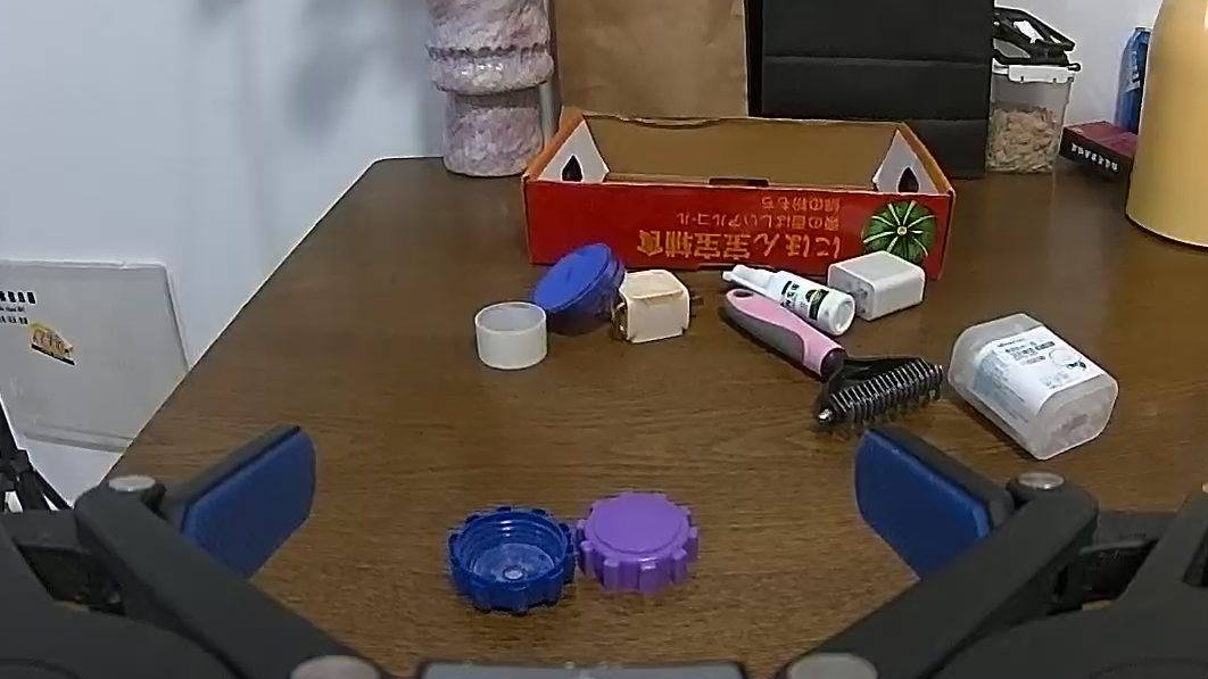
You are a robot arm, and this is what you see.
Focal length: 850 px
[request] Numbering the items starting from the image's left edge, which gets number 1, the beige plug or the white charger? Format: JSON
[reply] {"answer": "the beige plug"}
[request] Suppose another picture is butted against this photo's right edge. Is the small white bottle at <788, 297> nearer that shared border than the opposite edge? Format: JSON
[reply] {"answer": "yes"}
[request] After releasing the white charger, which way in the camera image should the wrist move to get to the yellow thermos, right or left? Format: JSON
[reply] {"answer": "right"}
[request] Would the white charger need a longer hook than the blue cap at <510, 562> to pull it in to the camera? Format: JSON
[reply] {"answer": "yes"}
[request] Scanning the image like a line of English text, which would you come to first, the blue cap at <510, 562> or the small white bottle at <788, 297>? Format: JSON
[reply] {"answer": "the blue cap"}
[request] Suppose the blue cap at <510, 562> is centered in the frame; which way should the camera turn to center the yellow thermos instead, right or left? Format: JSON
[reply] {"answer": "right"}
